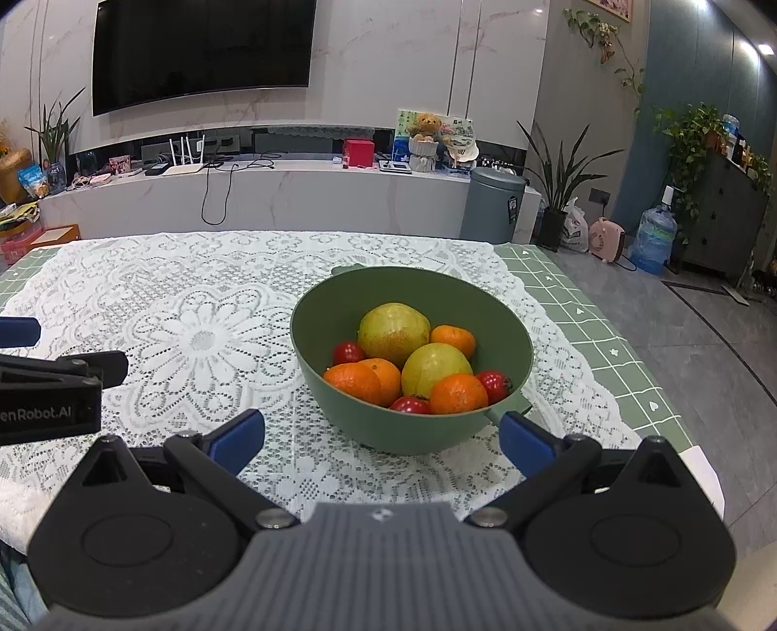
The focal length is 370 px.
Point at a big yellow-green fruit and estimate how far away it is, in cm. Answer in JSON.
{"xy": [438, 360], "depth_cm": 29.0}
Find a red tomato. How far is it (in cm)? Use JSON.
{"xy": [349, 351], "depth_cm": 33.6}
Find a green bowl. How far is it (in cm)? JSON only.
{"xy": [328, 316], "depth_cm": 33.5}
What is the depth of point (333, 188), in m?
1.550
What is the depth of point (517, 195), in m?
1.405
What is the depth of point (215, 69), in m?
1.256
